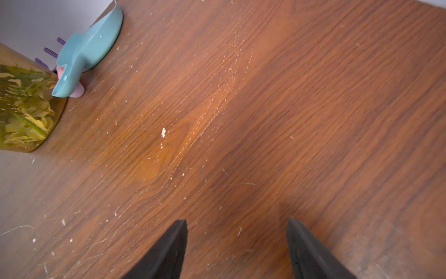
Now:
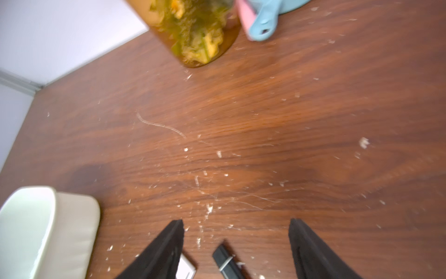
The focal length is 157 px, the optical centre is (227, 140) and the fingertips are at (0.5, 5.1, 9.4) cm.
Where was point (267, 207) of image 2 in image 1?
[107, 247]
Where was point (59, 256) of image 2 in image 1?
out of view
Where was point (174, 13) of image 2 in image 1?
out of view
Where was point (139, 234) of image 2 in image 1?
out of view
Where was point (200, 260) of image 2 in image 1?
out of view
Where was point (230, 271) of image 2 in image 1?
out of view
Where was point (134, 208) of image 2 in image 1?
out of view
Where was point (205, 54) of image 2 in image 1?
[39, 131]
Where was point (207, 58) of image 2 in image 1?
[44, 133]
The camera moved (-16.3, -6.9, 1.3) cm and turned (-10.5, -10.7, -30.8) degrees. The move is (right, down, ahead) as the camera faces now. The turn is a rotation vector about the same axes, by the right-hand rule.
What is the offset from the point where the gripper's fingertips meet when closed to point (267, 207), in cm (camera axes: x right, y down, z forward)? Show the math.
Same point in image 1: (107, 247)
Lens distortion: small
Corrected for the turn = (107, 247) rotated by (10.5, 10.7, 30.8) degrees = (130, 147)
Parallax in x = 130 − 267 = -137 px
Pixels from centre = 130 − 227 = -97 px
Depth = (focal length × move right − pixels from centre × move ahead) ÷ parallax = (157 × (-16.3) − (-97) × 1.3) ÷ (-137) = (-2559.1 − (-126.1)) ÷ (-137) = -2433 ÷ (-137) = 17.8 cm
Right of the camera ≈ 4.5 cm
Down from the camera ≈ 7.0 cm
From the fingertips = (right, down, depth) − fingertips = (4.5, 7.0, 17.8) − (0.5, 5.1, 9.4) = (4.0, 1.9, 8.4) cm
Would closing now pinch that exact spot? no
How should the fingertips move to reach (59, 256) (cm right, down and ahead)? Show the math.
Same point in image 1: out of view, so can't triangulate
Estimated depth ≈ 20.6 cm
Right of the camera ≈ -22.2 cm
Down from the camera ≈ 14.2 cm
From the fingertips = (right, down, depth) − fingertips = (-22.2, 14.2, 20.6) − (0.5, 5.1, 9.4) = (-22.7, 9.1, 11.2) cm
Would closing now pinch that exact spot? no
